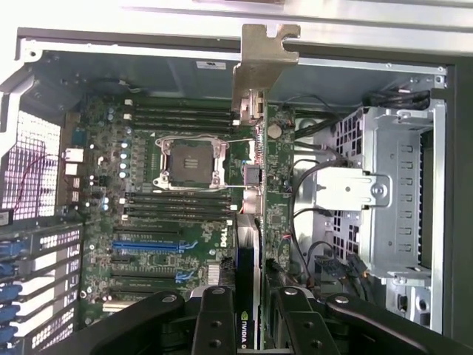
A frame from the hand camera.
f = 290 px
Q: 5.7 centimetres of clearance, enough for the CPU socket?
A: nope
